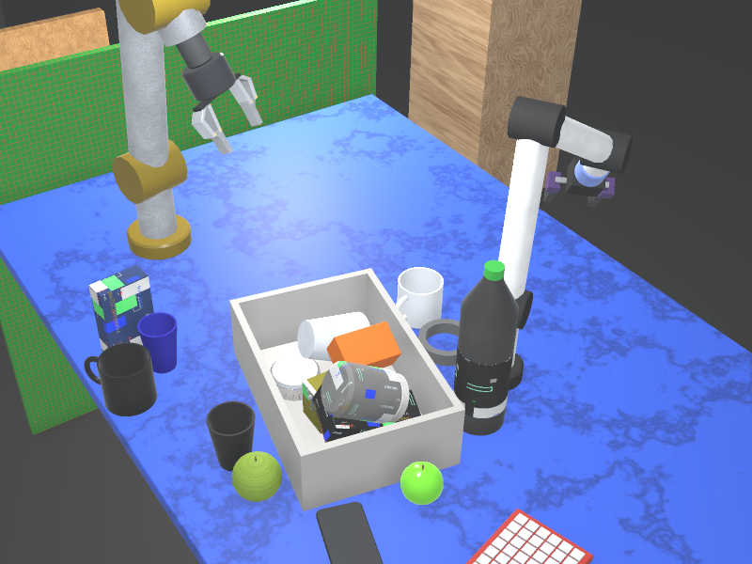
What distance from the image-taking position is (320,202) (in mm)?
2138

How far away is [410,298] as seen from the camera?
1770 mm

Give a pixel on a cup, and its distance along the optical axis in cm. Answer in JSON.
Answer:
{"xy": [231, 423], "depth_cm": 153.9}

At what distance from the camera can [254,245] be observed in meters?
2.006

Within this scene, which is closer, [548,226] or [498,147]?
[548,226]

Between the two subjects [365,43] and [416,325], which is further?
[365,43]

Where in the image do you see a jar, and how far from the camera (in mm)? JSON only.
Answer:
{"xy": [364, 393], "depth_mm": 1426}

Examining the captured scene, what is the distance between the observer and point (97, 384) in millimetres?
1675

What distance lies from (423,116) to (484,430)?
6.355 ft

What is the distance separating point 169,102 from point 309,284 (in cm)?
73.9

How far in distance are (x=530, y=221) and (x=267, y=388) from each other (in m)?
0.481

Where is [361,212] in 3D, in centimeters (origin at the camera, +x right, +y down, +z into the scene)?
(-3.1, -14.8, 210.9)

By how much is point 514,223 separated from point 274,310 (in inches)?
18.08

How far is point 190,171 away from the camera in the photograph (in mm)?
2232

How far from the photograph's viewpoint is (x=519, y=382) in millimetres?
1683

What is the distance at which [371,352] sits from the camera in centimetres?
157.0

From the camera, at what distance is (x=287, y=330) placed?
174.5cm

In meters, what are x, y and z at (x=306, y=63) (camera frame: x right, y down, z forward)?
(-0.168, -0.530, 2.381)

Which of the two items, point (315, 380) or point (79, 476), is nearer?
point (315, 380)
